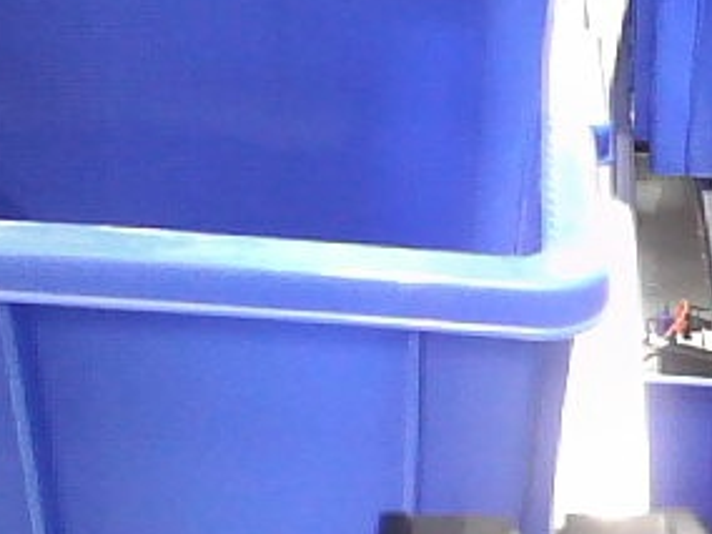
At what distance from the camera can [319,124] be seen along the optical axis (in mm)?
630

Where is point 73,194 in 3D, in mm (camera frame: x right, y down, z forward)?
(-144, -38, 665)

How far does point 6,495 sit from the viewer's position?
35.3 cm

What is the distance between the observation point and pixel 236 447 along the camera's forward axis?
33.6 cm

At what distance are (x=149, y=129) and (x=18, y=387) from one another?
1.077ft

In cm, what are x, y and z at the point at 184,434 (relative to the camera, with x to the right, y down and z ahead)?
(-4.5, 4.4, 33.7)

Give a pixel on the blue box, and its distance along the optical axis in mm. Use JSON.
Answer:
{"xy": [99, 427], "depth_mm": 340}

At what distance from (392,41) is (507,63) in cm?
5.8

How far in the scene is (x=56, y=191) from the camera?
666 mm

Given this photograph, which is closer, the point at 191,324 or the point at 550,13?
the point at 191,324

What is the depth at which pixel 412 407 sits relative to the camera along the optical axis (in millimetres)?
319

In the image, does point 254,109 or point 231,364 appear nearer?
point 231,364

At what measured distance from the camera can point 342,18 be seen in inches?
23.99

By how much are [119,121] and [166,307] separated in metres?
0.354

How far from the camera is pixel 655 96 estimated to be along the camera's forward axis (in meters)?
0.777

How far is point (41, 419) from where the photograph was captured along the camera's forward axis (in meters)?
0.340

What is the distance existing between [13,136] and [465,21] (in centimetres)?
23.7
